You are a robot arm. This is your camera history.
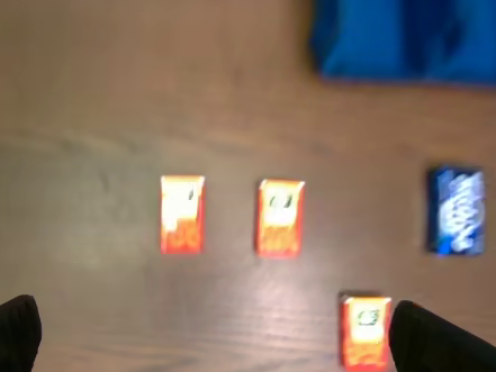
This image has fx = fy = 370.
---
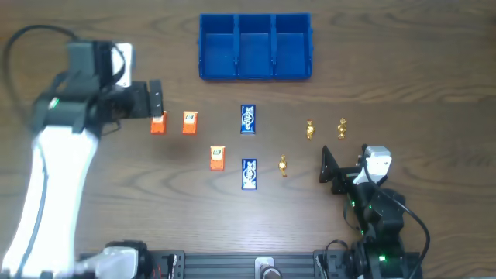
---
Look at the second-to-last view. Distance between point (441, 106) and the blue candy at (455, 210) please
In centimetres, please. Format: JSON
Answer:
{"value_cm": 10.0}
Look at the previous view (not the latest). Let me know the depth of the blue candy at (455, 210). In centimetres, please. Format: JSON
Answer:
{"value_cm": 32.8}
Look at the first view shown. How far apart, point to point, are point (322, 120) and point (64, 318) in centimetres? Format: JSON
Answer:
{"value_cm": 28.6}
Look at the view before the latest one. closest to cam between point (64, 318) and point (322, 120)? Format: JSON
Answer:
{"value": "point (64, 318)"}
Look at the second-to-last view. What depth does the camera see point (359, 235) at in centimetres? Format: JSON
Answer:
{"value_cm": 34.0}
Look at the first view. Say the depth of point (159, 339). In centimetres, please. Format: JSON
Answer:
{"value_cm": 30.5}
